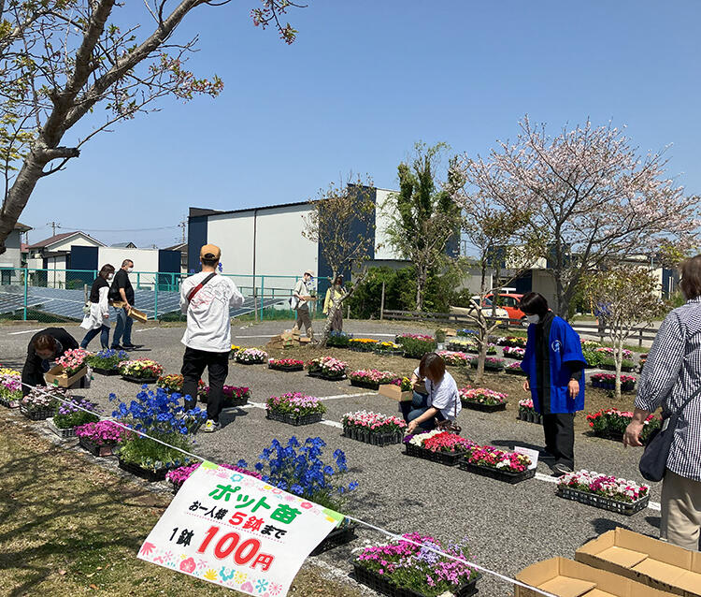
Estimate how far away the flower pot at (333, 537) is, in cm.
440.2
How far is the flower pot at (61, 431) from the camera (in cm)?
691.4
